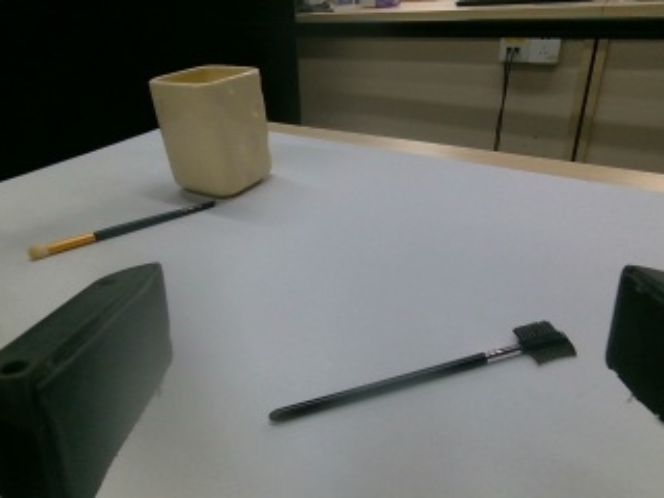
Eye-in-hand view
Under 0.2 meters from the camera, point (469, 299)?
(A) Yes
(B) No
B
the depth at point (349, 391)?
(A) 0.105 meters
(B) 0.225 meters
B
